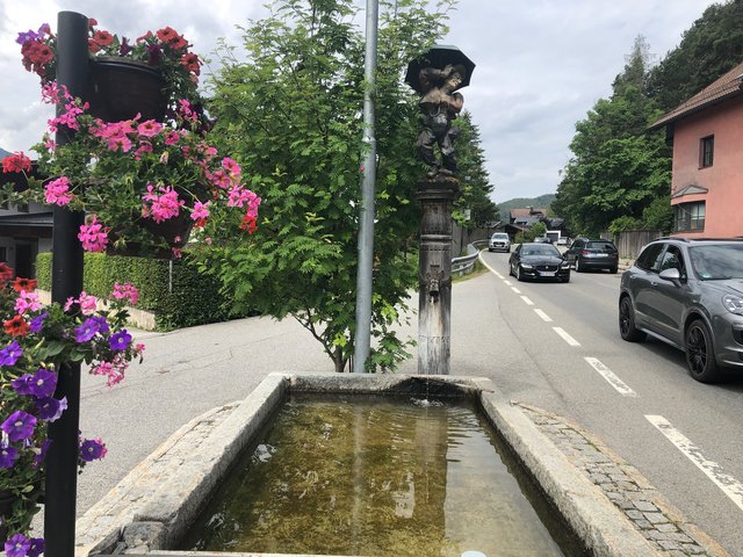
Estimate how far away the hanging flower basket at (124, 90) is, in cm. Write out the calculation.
Edge pixels: (90, 92), (165, 92)
Physical size ≈ 28.8 cm
Size in the image = 165 - 90 = 75 px
Focal length ≈ 550 px
Depth = focal length · physical size / size in the image = 550 · 28.8 / 75 = 211.2 cm
